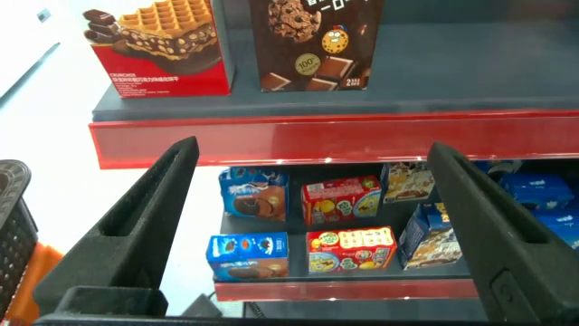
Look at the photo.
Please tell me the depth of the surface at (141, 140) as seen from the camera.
Roughly 24.7 cm from the viewpoint.

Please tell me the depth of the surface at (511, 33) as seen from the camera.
Roughly 30.4 cm from the viewpoint.

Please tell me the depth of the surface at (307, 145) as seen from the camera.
Roughly 24.7 cm from the viewpoint.

